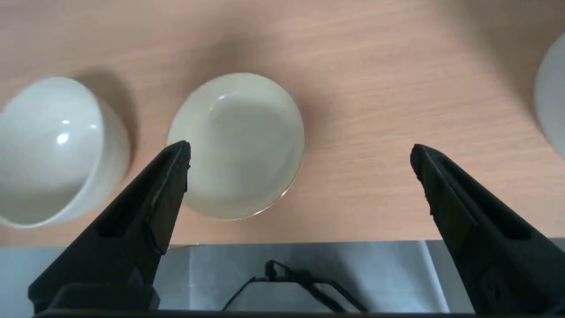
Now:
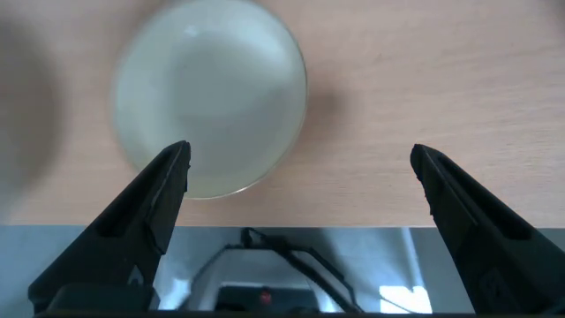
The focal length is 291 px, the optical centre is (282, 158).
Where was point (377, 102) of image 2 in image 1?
[362, 142]
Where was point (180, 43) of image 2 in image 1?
[214, 104]
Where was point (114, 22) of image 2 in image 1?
[165, 90]
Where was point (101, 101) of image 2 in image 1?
[155, 149]
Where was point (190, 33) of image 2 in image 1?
[221, 96]
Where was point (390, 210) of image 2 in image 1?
[376, 225]
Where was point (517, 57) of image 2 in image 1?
[469, 103]
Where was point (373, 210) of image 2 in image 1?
[363, 226]
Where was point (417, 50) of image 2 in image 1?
[391, 101]
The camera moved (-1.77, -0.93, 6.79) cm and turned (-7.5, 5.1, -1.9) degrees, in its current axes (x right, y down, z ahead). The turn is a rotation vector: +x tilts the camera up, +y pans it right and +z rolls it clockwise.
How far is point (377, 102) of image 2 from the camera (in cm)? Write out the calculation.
Match in image 1: (362, 142)
Lens distortion: small
With the camera's turn undone = (362, 142) rotated by (7.5, -5.1, 1.9) degrees = (337, 106)
Disparity in x = 337 − 377 = -40 px
Pixels from centre = 337 − 282 = 55 px
Depth = (focal length × move right − pixels from centre × move ahead) / disparity = (291 × (-1.77) − 55 × 6.79) / (-40) = (-515.07 − 373.45) / (-40) = -888.52 / (-40) = 22.2 cm
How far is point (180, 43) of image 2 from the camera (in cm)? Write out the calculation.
Match in image 1: (214, 104)
Lens distortion: small
With the camera's turn undone = (214, 104) rotated by (7.5, -5.1, 1.9) degrees = (186, 59)
Disparity in y = 59 − 43 = 16 px
Pixels from centre = 59 − 158 = -99 px
Depth = (focal length × move down − pixels from centre × move ahead) / disparity = (291 × (-0.93) − (-99) × 6.79) / 16 = (-270.63 − (-672.21)) / 16 = 401.58 / 16 = 25.1 cm
